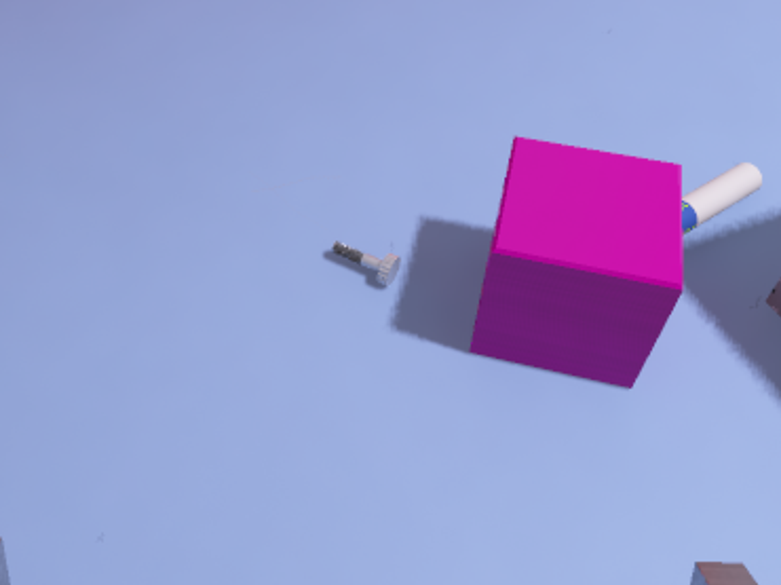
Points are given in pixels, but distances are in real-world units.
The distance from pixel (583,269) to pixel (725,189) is 96 millimetres.
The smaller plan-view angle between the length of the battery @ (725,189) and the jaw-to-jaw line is 36°.
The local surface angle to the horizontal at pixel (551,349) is 90°.
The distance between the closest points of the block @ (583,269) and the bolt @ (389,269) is 25 millimetres.
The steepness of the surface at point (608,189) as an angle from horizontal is 0°.
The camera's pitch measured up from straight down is 39°.
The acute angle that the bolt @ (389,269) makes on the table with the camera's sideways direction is 27°.
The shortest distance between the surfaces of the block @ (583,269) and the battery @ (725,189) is 13 millimetres.
